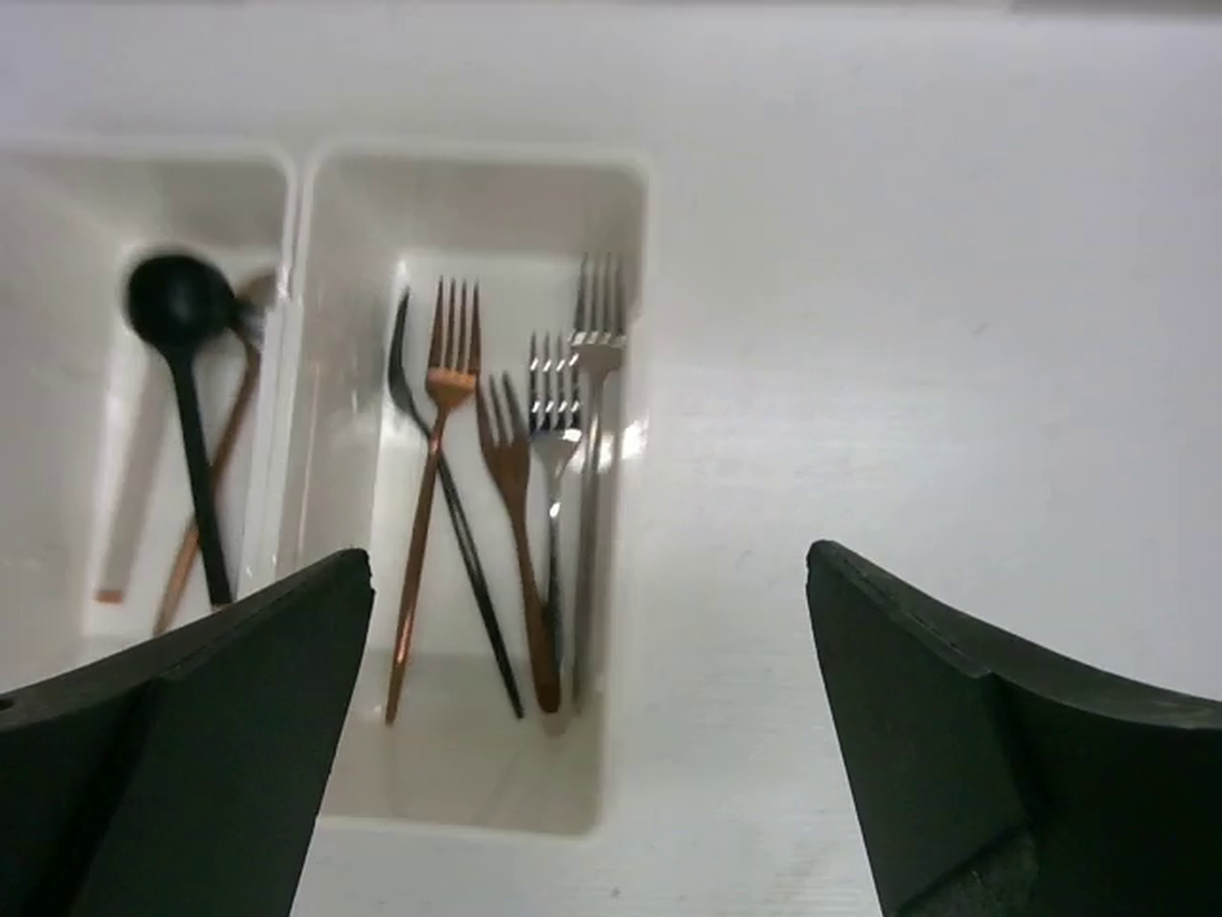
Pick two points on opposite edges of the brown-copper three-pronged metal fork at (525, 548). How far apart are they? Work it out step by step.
Actual size ≈ 16.5 cm
Edges: (492, 381), (558, 709)
Size in the image = √((558 − 492)² + (709 − 381)²) = 335 px
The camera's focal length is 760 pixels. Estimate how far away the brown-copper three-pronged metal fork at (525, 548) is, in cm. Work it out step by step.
Depth = focal length × actual size / size in the image = 760 × 16.5 / 335 = 37.4 cm
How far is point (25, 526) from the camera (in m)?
0.360
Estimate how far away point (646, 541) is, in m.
0.377
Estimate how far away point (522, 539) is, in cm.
37.2
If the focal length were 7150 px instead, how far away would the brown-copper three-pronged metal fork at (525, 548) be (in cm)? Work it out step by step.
Depth = focal length × actual size / size in the image = 7150 × 16.5 / 335 = 352.2 cm
